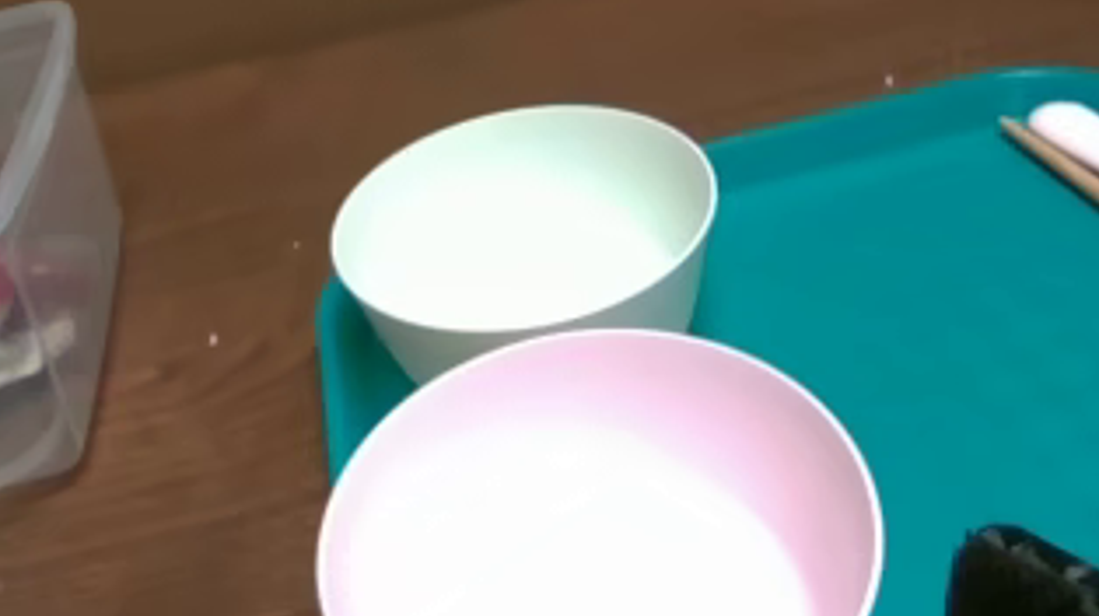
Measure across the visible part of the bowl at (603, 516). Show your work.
Physical span ~ 11.6 cm
Edge pixels: (320, 561), (880, 561)
Span in pixels = 880 - 320 = 560 px
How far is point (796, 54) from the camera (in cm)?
50.3
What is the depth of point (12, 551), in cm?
34.1
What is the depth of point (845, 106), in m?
0.458
